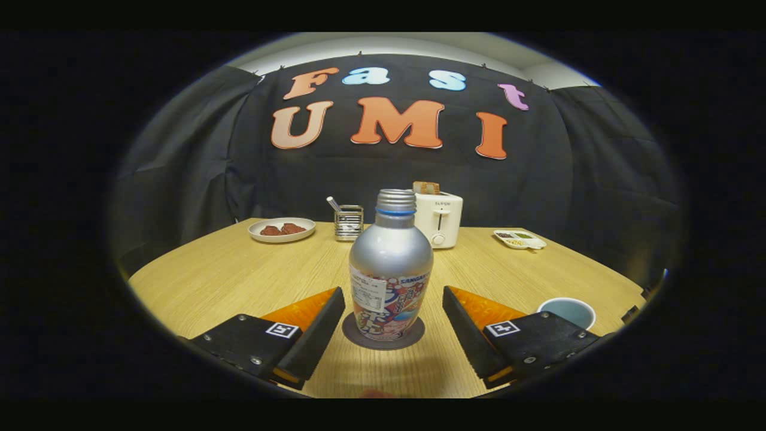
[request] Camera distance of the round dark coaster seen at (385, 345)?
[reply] Roughly 16.8 centimeters
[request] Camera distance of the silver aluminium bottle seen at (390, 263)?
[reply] Roughly 13.3 centimeters
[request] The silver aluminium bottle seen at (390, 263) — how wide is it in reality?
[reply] Roughly 6.3 centimeters
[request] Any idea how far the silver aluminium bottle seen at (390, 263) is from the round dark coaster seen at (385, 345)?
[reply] Roughly 12.0 centimeters
